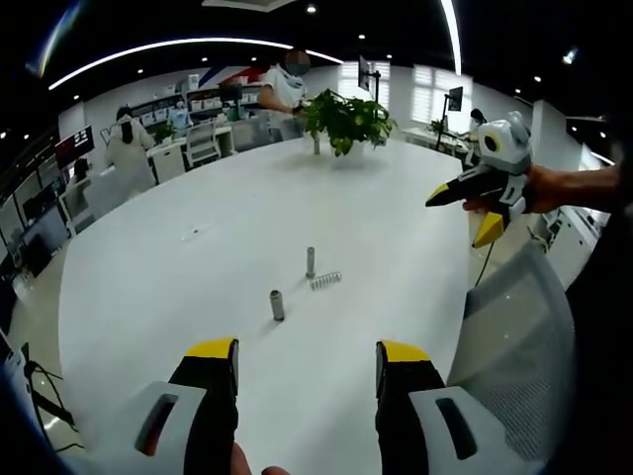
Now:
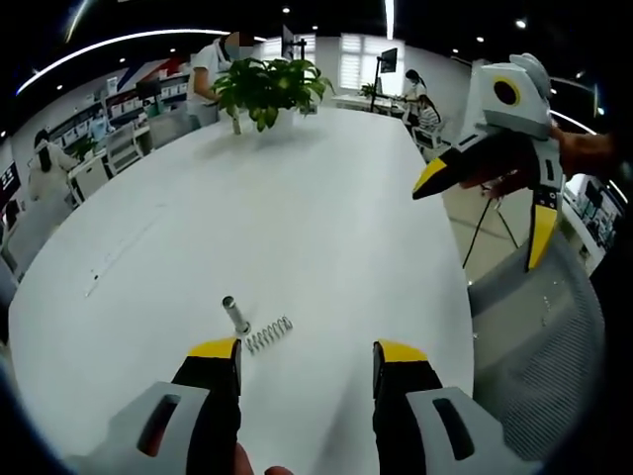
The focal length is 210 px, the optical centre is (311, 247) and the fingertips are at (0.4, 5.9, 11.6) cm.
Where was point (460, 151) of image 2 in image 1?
[459, 181]
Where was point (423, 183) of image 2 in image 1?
[432, 198]
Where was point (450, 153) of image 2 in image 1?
[454, 182]
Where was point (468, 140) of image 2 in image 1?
[468, 174]
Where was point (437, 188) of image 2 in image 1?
[440, 202]
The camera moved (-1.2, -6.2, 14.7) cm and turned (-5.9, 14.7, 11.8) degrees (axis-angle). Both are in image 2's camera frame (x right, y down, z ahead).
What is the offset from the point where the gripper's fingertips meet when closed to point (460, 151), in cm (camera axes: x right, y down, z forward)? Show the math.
Match in image 1: (459, 181)
Lens distortion: large, but it has little effect on this depth
Corrected for the turn = (459, 181) rotated by (5.9, -14.7, -11.8) degrees = (377, 145)
Shift in x = 377 − 460 = -83 px
Pixels from centre = 377 − 311 = 66 px
Depth = (focal length × move right − pixels from centre × move ahead) / shift = (210 × (-1.2) − 66 × 14.7) / (-83) = (-252 − 970.2) / (-83) = -1222.2 / (-83) = 14.7 cm
Right of the camera ≈ 14.2 cm
Down from the camera ≈ -9.1 cm
From the fingertips = (right, down, depth) − fingertips = (14.2, -9.1, 14.7) − (0.4, 5.9, 11.6) = (13.8, -15.0, 3.1) cm
Would closing now pinch that exact spot? no
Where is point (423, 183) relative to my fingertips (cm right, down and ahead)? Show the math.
Match in image 1: (432, 198)
Lens distortion: too large to triangulate
Depth ≈ 16.5 cm
Right of the camera ≈ 10.3 cm
Down from the camera ≈ -5.8 cm
From the fingertips = (right, down, depth) − fingertips = (10.3, -5.8, 16.5) − (0.4, 5.9, 11.6) = (9.9, -11.7, 4.9) cm
Would closing now pinch that exact spot? no
